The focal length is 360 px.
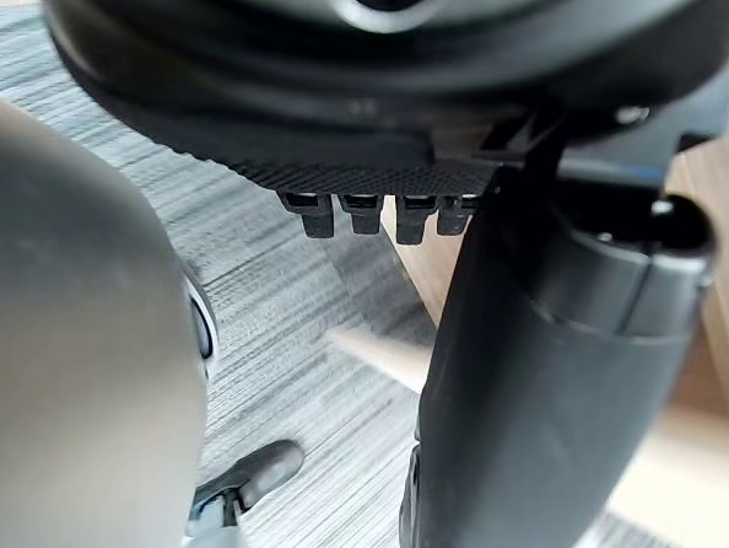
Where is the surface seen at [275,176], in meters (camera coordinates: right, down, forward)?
(-0.020, -0.022, 0.084)

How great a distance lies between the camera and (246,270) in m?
0.586

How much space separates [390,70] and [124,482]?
0.146m

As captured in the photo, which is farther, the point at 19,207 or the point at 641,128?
the point at 19,207

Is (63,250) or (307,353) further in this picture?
(307,353)

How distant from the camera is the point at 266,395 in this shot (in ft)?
1.929

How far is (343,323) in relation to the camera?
0.639 m

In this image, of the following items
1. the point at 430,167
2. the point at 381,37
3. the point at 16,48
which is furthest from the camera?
the point at 16,48

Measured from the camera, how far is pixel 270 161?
63 millimetres

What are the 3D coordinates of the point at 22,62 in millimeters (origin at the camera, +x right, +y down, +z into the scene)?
(-438, -271, 504)

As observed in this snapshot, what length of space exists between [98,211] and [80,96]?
51.9cm

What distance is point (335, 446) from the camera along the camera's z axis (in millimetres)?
625

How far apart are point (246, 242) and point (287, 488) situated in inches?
16.00

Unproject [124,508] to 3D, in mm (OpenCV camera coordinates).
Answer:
(-79, 77, 120)

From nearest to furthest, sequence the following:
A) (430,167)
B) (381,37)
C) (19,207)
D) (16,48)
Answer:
(381,37) < (430,167) < (19,207) < (16,48)

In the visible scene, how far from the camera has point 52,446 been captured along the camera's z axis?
3.95 inches

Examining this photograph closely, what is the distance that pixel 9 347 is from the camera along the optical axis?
3.82 inches

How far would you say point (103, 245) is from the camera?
13.8cm

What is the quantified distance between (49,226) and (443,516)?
140mm

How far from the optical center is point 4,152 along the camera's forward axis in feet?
0.408

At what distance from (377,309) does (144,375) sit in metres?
0.537

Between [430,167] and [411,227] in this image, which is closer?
[430,167]

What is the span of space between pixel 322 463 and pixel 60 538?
1.895 feet
